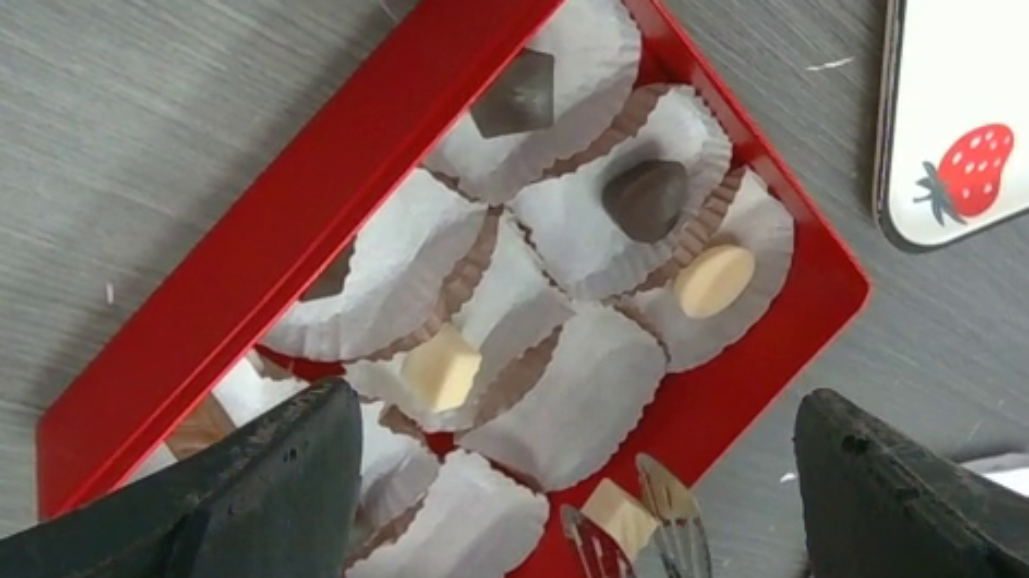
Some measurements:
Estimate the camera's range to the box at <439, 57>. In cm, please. It's 27.7 cm away.
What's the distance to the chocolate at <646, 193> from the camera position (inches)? The chocolate at <646, 193> sits about 14.2 in away.
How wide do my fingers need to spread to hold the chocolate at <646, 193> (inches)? About 1.3 in, judging by the image.
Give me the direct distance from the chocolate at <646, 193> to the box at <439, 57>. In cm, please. I'd say 11.1 cm.
